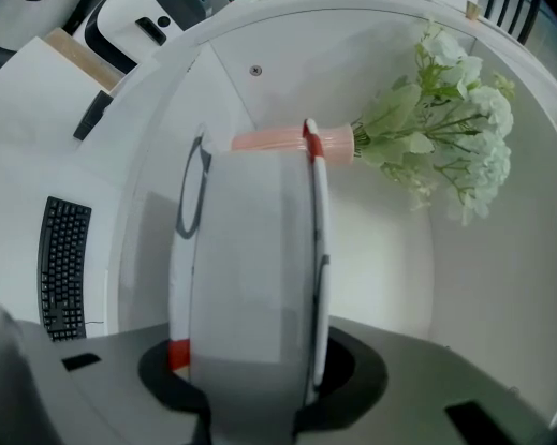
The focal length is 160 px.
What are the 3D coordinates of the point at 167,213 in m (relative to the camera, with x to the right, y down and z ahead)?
(-0.075, -0.007, 0.096)

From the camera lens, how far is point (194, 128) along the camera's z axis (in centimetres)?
11.8

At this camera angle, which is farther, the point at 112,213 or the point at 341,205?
the point at 341,205

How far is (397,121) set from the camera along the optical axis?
11.2 cm

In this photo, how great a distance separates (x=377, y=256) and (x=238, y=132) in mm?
268

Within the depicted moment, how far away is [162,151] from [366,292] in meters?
0.30

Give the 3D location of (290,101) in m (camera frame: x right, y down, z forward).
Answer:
(0.019, -0.167, 0.197)

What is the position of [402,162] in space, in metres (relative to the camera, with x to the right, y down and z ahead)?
(0.105, -0.051, 0.117)

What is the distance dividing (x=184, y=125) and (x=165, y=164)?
0.129ft

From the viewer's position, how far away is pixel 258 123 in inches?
9.23

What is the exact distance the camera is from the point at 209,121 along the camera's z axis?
136mm

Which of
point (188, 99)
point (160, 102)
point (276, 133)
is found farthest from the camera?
point (276, 133)

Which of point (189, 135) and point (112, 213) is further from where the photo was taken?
point (189, 135)

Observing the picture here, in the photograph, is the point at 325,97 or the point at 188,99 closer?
the point at 188,99

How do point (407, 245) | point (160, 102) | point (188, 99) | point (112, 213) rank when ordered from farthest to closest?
point (407, 245) → point (188, 99) → point (160, 102) → point (112, 213)

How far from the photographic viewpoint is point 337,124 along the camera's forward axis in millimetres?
231

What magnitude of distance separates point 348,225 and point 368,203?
52 mm

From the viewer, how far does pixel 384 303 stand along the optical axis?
0.21m

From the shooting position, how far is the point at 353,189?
264 millimetres

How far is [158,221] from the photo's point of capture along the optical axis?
89 millimetres

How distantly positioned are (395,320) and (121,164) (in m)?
0.36

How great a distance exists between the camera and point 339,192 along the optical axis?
0.27 meters

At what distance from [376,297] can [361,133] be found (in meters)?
0.23
